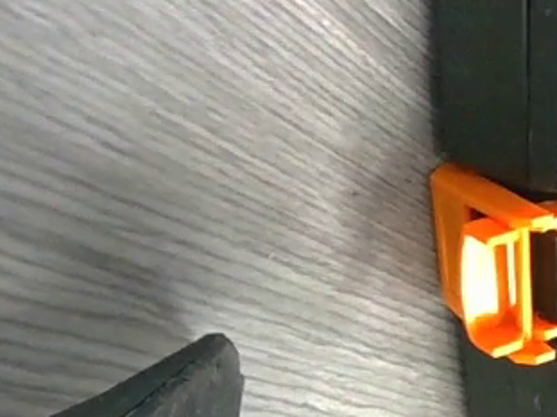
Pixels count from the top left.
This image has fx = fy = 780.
dist the latch at (502, 260) to the point at (52, 204) ... 89 mm
camera range to the latch at (502, 260) ... 164 mm
the point at (58, 140) z distance from camera ... 139 mm
the point at (384, 416) → the point at (427, 187) length ... 61 mm
shallower of the point at (52, 204) and the point at (384, 416) ... The point at (52, 204)
3D distance between the point at (56, 6) and the point at (40, 49) ... 7 mm
the point at (56, 6) camera range ... 136 mm
